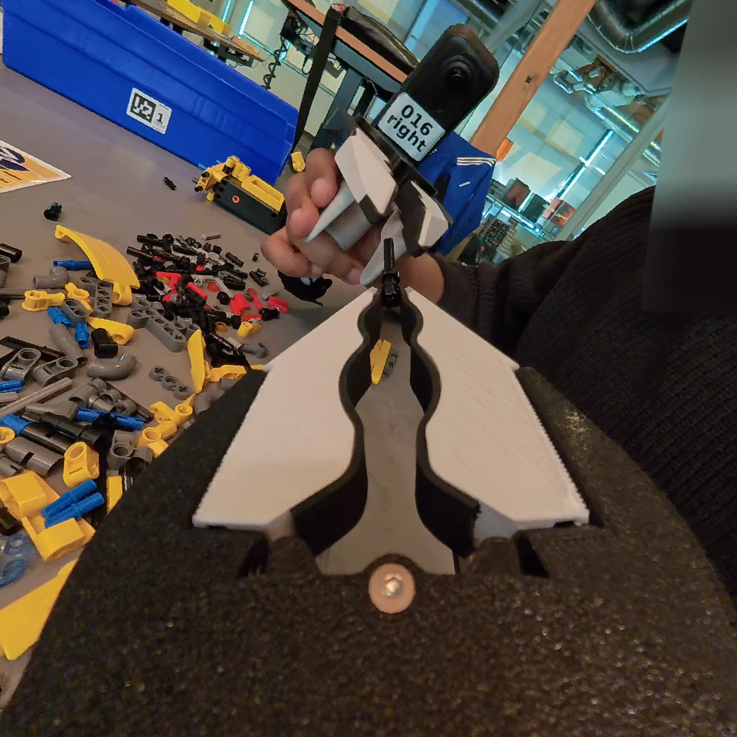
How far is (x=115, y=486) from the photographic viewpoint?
15.8cm

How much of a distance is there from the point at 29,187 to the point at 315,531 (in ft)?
1.11

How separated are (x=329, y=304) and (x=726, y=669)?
35.7 centimetres

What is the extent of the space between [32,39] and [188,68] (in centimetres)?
14.7

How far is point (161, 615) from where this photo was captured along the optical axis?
0.189 feet

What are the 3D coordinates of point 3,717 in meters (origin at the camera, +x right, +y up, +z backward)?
(-0.040, -0.038, -0.052)

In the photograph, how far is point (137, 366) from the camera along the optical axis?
0.21m

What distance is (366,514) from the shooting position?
0.715 feet

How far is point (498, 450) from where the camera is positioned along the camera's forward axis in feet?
0.25

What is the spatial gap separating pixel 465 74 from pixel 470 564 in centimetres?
27.5

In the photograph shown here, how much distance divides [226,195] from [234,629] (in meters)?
0.44

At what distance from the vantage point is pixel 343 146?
0.631ft

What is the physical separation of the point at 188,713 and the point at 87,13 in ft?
1.87

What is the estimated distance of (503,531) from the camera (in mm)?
65

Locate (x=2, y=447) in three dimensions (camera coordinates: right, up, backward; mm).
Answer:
(-123, -26, -149)

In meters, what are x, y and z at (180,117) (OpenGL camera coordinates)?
(-0.210, 0.286, -0.445)

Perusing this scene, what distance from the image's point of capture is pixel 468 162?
2.26m

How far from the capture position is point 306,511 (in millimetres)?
69
